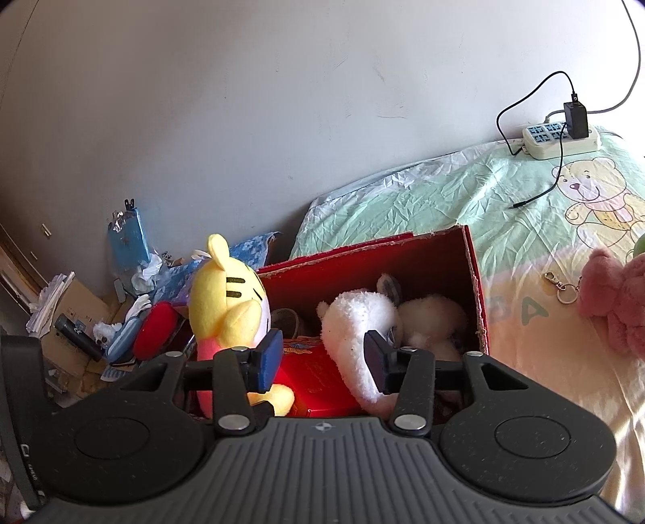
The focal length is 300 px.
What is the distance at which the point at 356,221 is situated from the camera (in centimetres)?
56.6

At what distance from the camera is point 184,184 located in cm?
76.2

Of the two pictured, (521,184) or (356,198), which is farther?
(356,198)

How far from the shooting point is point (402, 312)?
277 millimetres

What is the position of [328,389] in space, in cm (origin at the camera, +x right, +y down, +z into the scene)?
(0.3, 11.0, 24.2)

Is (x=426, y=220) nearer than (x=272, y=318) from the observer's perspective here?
No

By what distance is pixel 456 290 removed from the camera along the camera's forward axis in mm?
284

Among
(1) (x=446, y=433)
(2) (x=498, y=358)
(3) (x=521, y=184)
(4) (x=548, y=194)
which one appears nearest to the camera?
(1) (x=446, y=433)

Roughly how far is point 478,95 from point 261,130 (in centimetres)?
47.5

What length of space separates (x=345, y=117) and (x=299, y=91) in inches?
4.37

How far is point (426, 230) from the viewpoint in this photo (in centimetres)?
45.8

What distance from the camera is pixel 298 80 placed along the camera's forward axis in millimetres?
532

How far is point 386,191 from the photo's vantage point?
0.59 m

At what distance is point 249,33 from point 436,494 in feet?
2.24

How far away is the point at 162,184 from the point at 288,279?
66.2 cm

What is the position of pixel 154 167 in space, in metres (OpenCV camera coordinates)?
(-0.490, -0.270, 0.735)

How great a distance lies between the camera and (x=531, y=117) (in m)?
0.47
